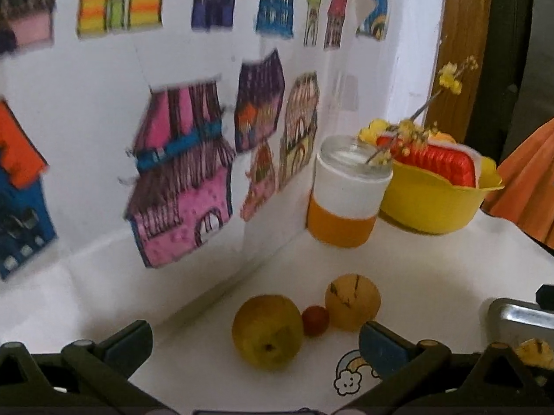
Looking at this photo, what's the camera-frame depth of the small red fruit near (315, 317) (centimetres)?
About 25.7 cm from the camera.
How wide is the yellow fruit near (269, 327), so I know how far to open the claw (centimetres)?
Something like 5.0 cm.
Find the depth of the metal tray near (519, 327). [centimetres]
About 26.3 cm.
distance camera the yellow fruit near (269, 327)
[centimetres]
20.7 cm.
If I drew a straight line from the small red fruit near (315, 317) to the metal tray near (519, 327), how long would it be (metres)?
It comes to 0.247 m.
